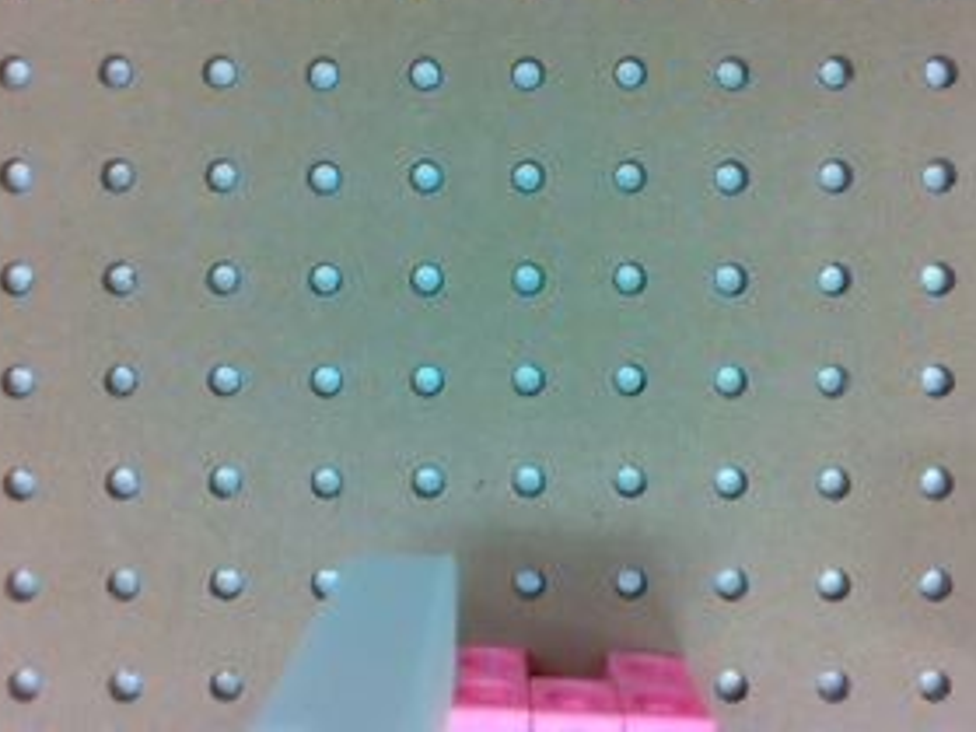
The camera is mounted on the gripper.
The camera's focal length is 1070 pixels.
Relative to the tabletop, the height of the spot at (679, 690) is 0.9 in.
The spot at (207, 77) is 0.0 in above the tabletop.
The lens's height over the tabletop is 10.5 in.
